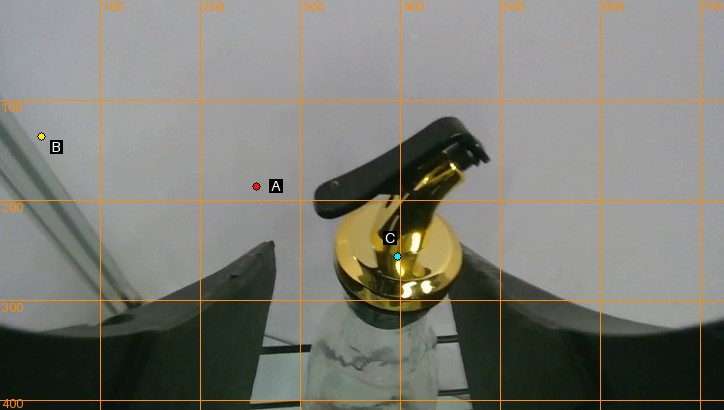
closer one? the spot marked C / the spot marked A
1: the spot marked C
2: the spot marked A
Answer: 1
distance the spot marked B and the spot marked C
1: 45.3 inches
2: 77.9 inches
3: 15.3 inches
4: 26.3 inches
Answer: 3
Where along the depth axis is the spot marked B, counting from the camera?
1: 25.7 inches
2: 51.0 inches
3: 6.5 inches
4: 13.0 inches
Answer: 4
